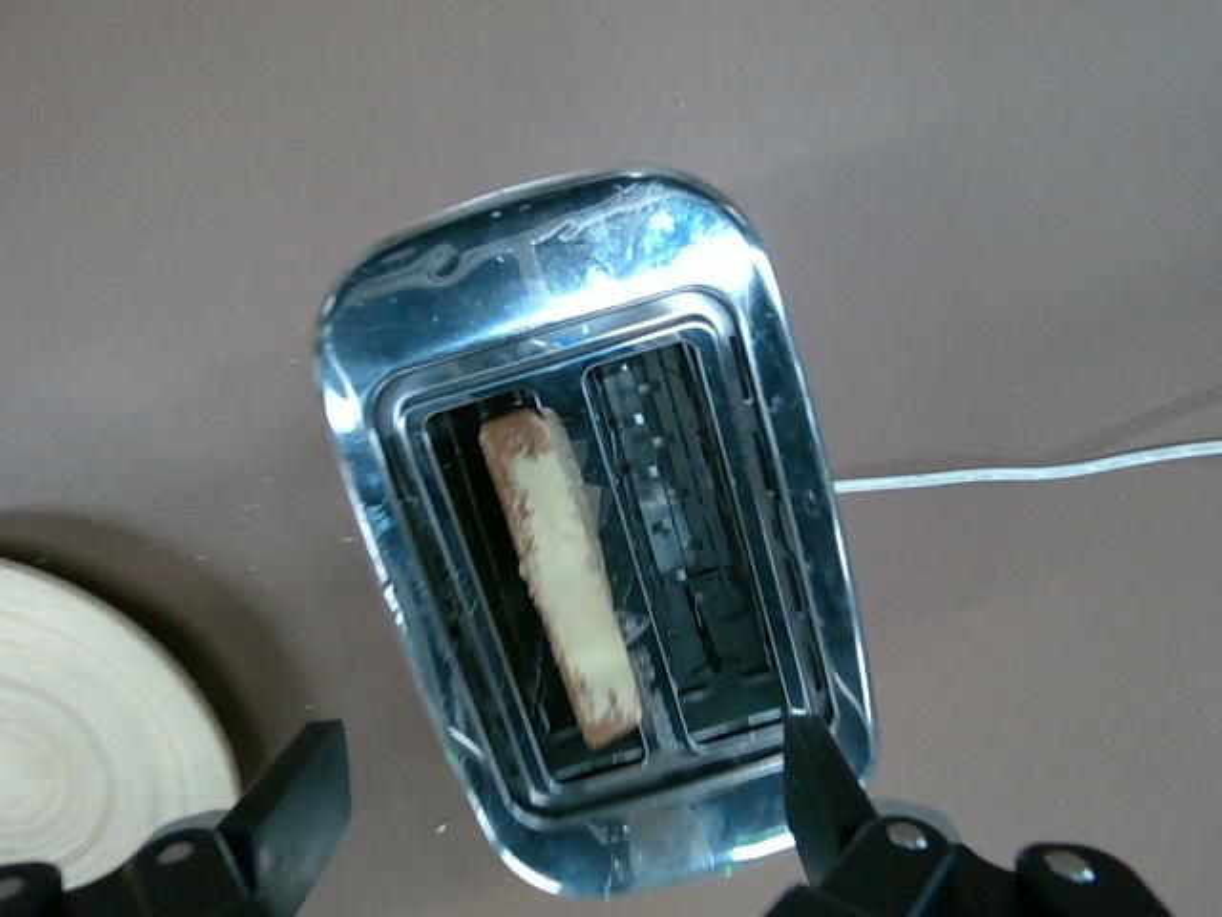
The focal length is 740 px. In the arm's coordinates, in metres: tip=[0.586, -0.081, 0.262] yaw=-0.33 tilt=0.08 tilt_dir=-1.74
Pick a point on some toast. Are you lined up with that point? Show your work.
Toast: pixel (587, 621)
Where the gripper would land: (574, 630)
Offset right in the image ~ 0.004 m
Offset up in the image ~ 0.003 m
Image right, in the arm's axes = (cos(yaw), sin(yaw)) = (cos(-0.33), sin(-0.33)) = (0.946, -0.324)
Image up, in the arm's axes = (-sin(yaw), cos(yaw)) = (0.324, 0.946)
Move = offset right * image right + offset up * image up = 0.004 * (0.946, -0.324) + 0.003 * (0.324, 0.946) = (0.005, 0.002) m
Goal = tip + move = (0.586, -0.081) + (0.005, 0.002) = (0.591, -0.079) m
Length of the move = sqrt(0.005**2 + 0.002**2) = 0.005 m
Lined up (within 0.02 m)? 0.005 < 0.02, so yes
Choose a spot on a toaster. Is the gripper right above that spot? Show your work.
Toaster: pixel (573, 268)
Where the gripper would land: (574, 630)
Offset right in the image ~ 0.002 m
Offset up in the image ~ 0.105 m
Image right, in the arm's axes = (cos(yaw), sin(yaw)) = (cos(-0.33), sin(-0.33)) = (0.946, -0.324)
Image up, in the arm's axes = (-sin(yaw), cos(yaw)) = (0.324, 0.946)
Move = offset right * image right + offset up * image up = 0.002 * (0.946, -0.324) + 0.105 * (0.324, 0.946) = (0.036, 0.099) m
Goal = tip + move = (0.586, -0.081) + (0.036, 0.099) = (0.622, 0.018) m
Length of the move = sqrt(0.036**2 + 0.099**2) = 0.105 m
Lined up (within 0.02 m)? 0.105 >= 0.02, so no
